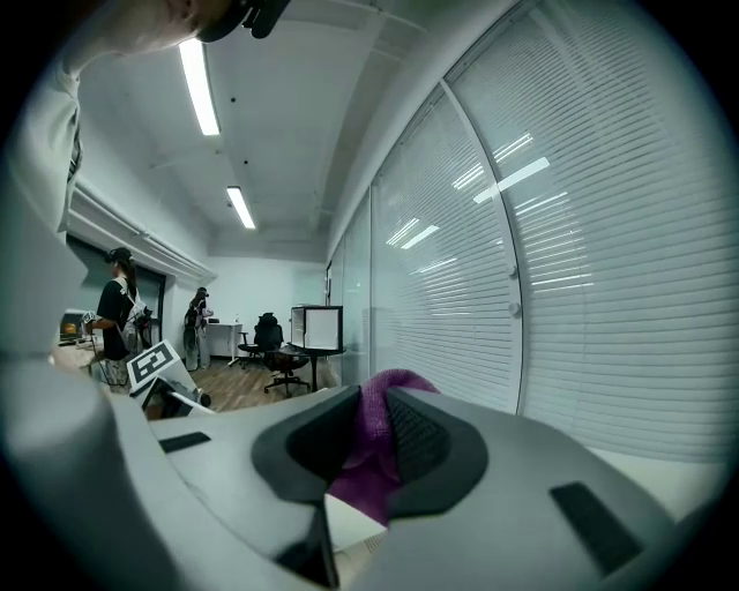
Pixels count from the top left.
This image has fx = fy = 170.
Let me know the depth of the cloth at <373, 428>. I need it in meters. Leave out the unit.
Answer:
0.08
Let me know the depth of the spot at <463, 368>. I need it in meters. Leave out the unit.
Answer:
0.57
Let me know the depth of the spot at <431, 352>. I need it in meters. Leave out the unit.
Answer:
0.74
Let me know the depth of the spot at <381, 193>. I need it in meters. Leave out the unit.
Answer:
1.36
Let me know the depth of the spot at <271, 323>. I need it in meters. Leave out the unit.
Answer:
2.68
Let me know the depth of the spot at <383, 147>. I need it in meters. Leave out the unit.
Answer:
1.26
